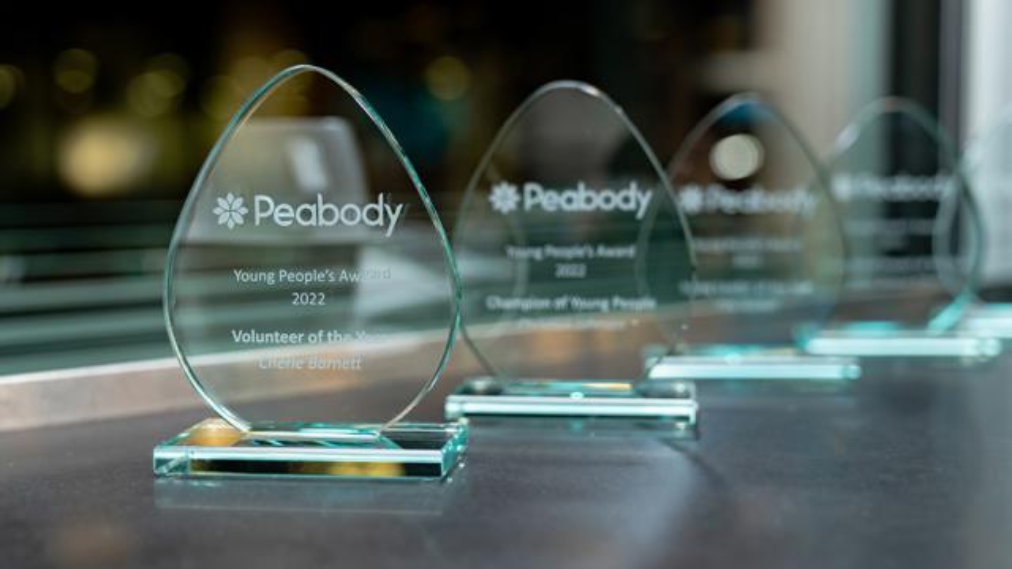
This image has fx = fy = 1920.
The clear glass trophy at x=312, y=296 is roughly 11 cm across.
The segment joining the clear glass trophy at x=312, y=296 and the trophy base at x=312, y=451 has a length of 6 cm.
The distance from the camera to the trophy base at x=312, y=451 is 71 cm.
